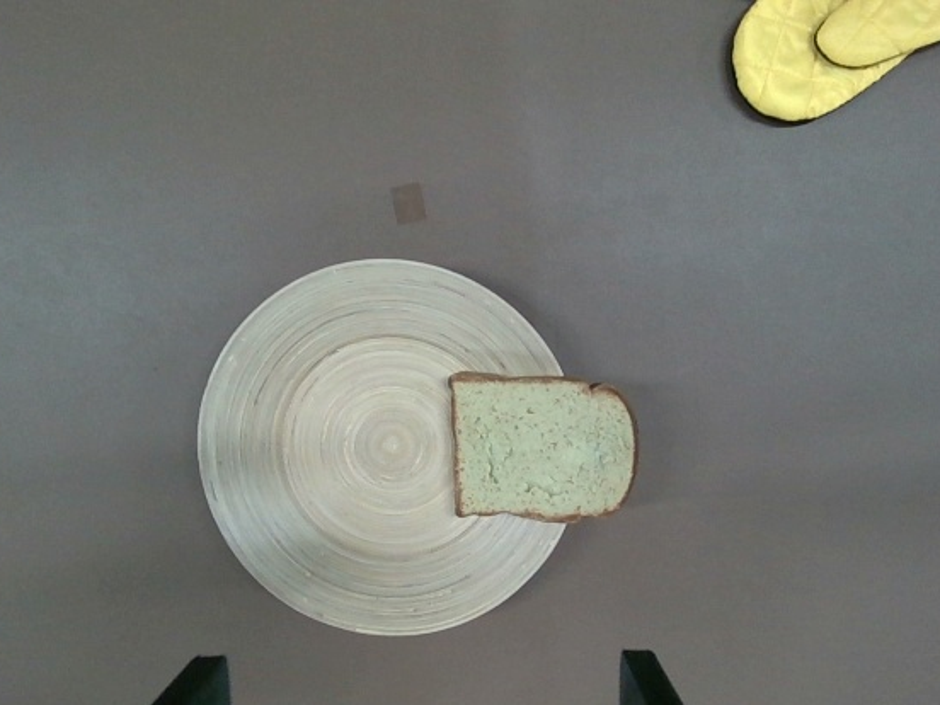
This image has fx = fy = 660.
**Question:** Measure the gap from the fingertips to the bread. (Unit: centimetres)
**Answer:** 34.4

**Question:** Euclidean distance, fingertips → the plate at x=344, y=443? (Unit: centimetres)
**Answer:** 39.6

